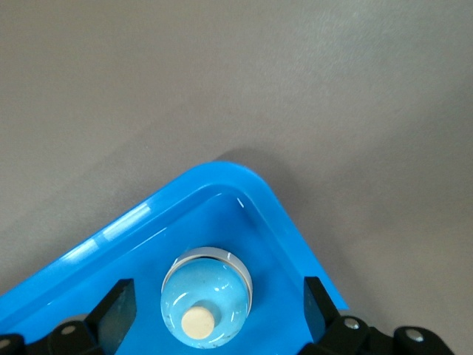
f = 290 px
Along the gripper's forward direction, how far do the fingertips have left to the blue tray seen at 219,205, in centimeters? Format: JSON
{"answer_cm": 4.3}
